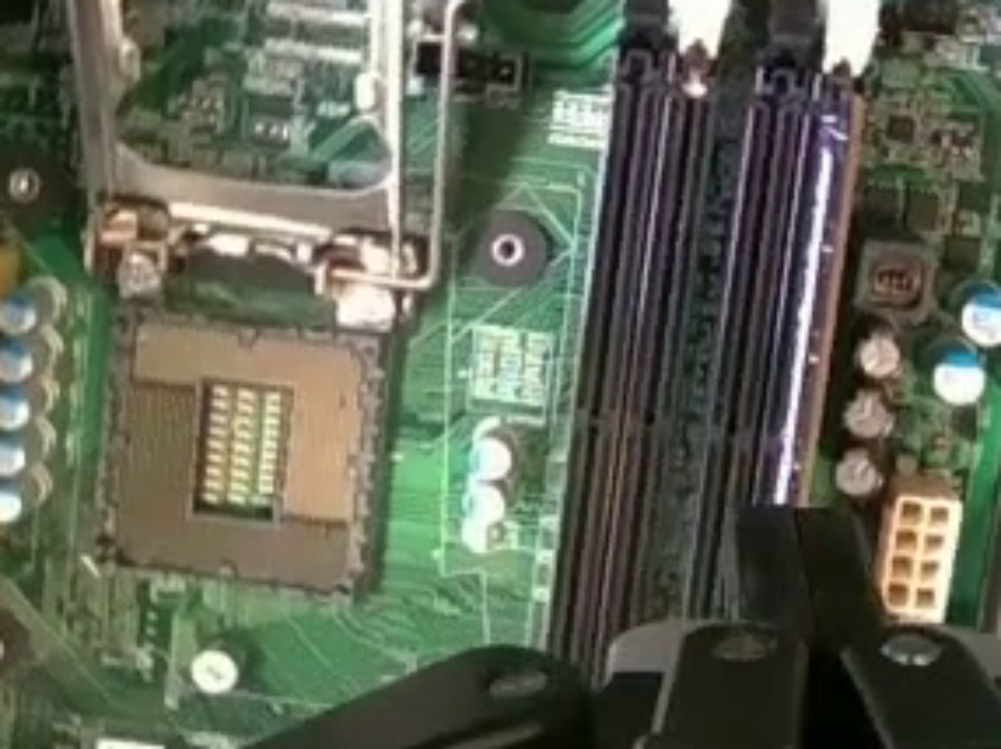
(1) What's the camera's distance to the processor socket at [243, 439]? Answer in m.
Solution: 0.215m
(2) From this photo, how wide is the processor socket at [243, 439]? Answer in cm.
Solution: 4.1cm
